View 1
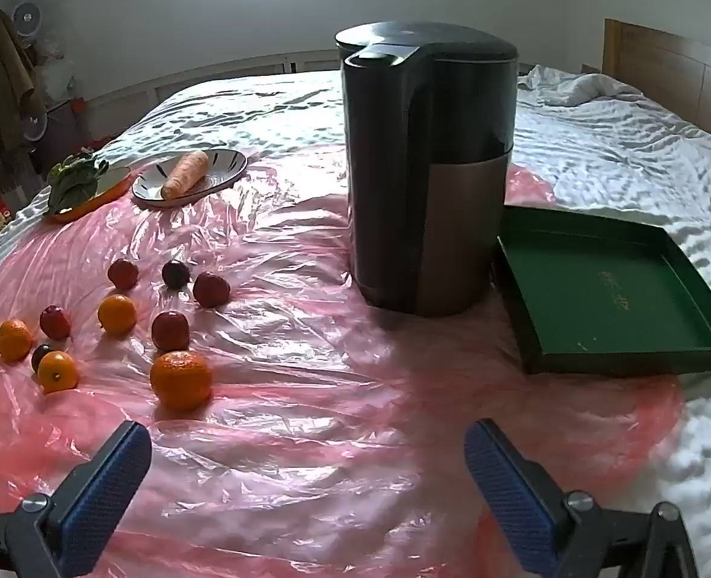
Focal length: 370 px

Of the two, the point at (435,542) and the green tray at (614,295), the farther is the green tray at (614,295).
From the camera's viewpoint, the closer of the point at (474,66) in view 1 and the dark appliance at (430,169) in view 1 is the point at (474,66) in view 1.
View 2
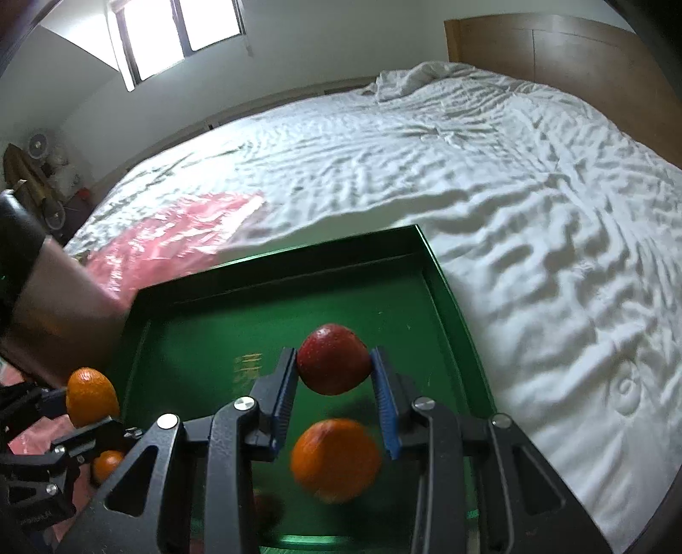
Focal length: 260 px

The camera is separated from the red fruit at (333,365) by ten centimetres.
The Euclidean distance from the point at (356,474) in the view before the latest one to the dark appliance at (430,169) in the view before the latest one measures nineteen centimetres.
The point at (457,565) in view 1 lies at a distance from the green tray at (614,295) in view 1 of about thirty-two centimetres.
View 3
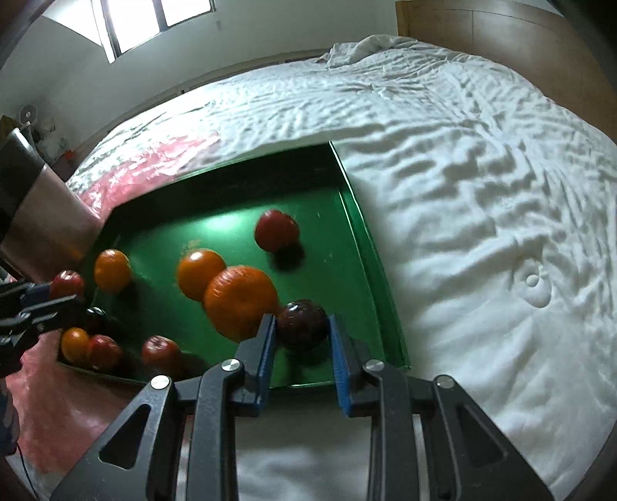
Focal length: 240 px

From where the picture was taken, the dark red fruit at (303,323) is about eleven centimetres away.
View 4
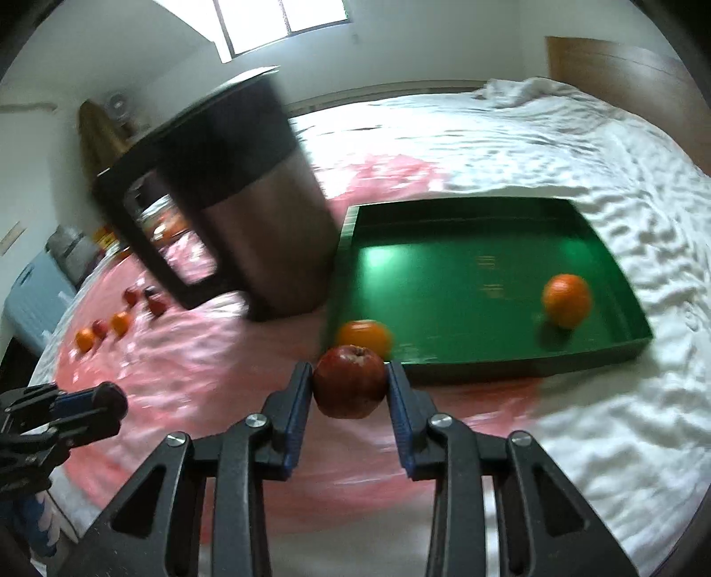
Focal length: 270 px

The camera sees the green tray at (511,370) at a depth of sixteen centimetres.
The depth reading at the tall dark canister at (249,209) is twenty centimetres.
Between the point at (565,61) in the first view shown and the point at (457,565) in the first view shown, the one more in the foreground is the point at (457,565) in the first view shown.
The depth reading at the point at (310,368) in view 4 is eleven centimetres.
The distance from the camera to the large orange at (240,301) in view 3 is thirteen centimetres.
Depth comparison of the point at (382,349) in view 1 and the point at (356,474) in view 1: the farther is the point at (382,349) in view 1.
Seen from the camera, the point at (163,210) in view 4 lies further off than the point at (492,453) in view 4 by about fifty-eight centimetres.
